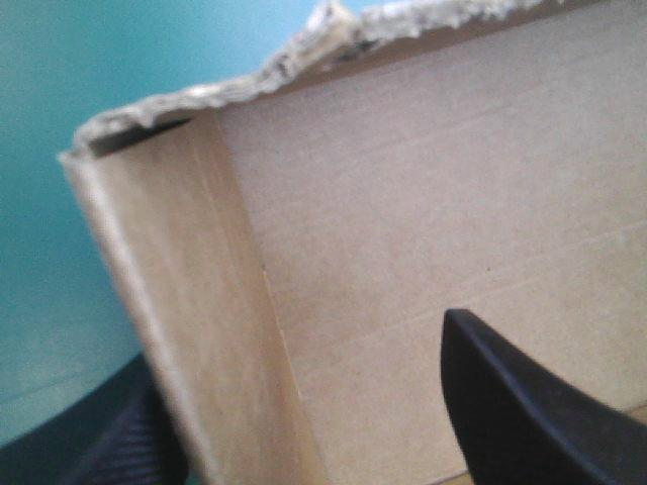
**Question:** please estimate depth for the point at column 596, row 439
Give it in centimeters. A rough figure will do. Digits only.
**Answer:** 7

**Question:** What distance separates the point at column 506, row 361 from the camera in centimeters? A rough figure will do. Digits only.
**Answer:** 9

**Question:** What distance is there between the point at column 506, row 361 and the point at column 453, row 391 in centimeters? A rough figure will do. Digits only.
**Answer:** 2

